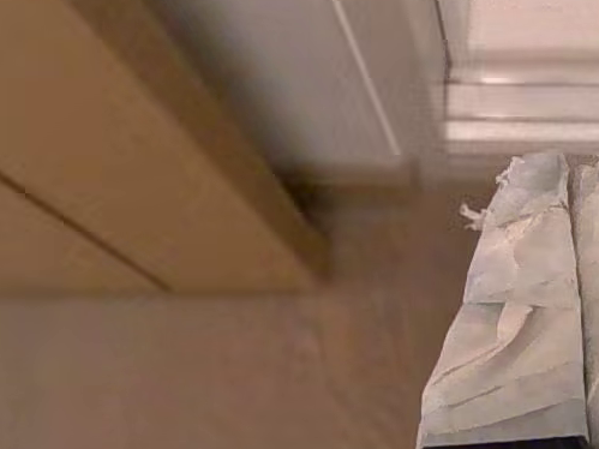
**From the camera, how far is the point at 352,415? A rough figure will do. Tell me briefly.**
Maybe 723 millimetres.

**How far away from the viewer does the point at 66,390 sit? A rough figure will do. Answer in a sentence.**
I'd estimate 811 millimetres.

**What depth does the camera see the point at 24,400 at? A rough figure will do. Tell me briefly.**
Approximately 820 millimetres.

